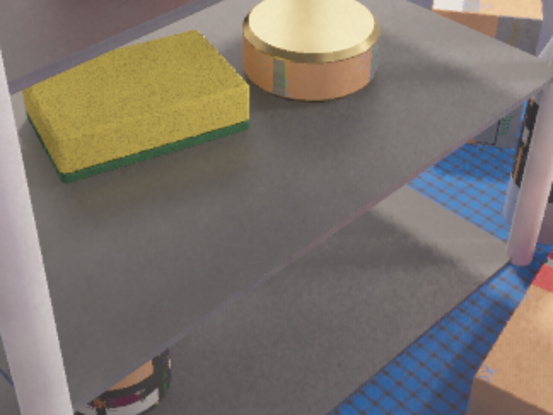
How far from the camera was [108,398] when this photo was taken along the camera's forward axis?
540 millimetres

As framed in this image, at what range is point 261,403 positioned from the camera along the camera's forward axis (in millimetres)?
576

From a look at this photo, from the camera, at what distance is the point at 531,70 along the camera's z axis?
1.900ft

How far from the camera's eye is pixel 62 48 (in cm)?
28.9

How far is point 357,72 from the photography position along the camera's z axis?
0.541 metres

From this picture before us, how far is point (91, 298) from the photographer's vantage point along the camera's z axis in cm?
42.4
